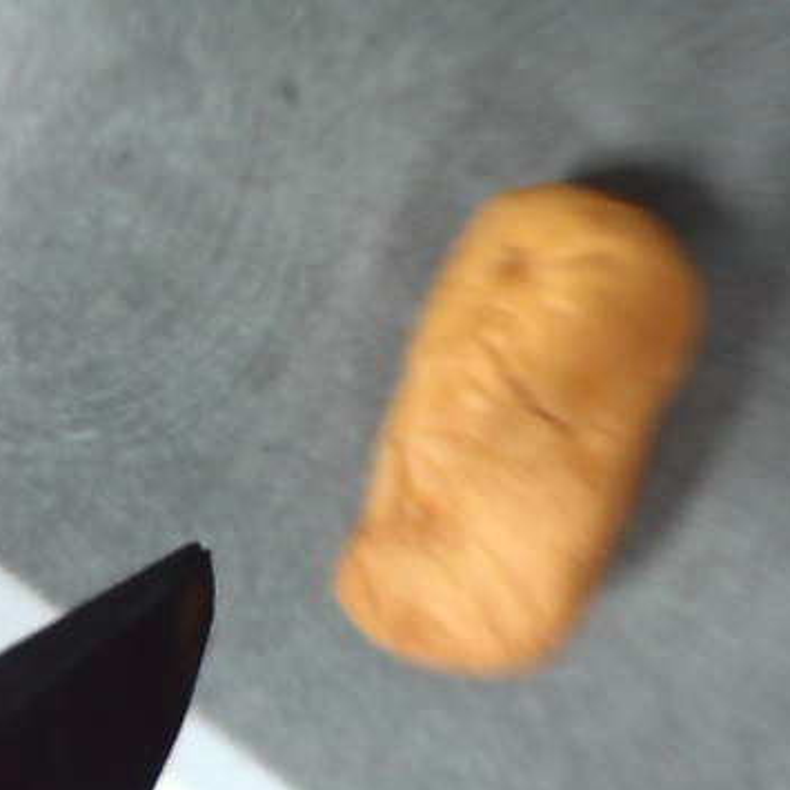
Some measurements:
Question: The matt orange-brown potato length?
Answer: 9.2 centimetres

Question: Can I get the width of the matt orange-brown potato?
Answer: 4.7 centimetres

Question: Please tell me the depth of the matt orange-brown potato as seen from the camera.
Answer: 16.6 centimetres

